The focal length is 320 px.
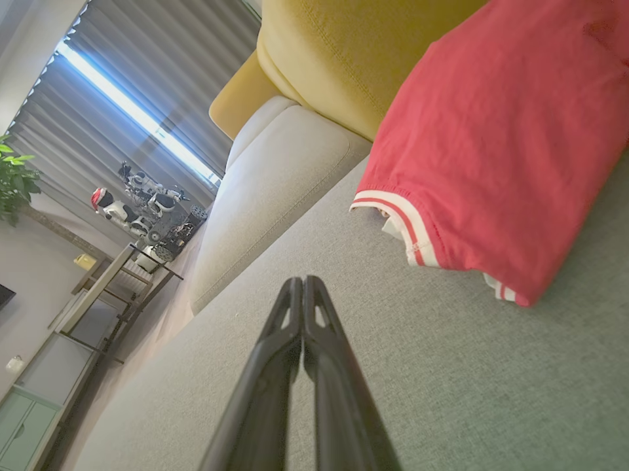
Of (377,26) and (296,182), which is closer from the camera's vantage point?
(377,26)

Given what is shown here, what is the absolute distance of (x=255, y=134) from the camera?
72.43 inches

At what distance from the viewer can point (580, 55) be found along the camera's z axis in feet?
0.57

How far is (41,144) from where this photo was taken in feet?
10.85

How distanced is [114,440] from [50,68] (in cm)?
402.4

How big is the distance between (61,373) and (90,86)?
2776 millimetres

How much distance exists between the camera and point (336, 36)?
511 millimetres

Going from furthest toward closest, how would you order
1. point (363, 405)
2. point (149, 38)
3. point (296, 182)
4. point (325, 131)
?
point (149, 38) > point (325, 131) > point (296, 182) > point (363, 405)

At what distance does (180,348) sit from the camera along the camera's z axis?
0.46 meters

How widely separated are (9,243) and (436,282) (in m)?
3.69

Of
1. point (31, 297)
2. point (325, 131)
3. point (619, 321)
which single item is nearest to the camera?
point (619, 321)

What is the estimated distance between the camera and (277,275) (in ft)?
1.22

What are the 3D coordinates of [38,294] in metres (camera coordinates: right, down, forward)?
(-2.320, 0.492, 2.531)

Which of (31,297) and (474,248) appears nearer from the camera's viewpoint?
(474,248)

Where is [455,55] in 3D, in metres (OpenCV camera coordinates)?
(0.094, -0.121, 0.227)

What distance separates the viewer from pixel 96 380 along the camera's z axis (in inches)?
90.04

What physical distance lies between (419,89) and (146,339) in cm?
237.9

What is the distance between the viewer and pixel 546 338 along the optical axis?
151 millimetres

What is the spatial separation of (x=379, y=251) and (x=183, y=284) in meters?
2.34

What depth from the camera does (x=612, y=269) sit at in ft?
0.49

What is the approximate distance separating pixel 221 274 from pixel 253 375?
673 mm

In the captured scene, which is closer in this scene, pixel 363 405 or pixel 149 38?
pixel 363 405

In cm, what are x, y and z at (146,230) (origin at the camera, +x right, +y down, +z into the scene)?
(-190.0, -5.7, 357.6)
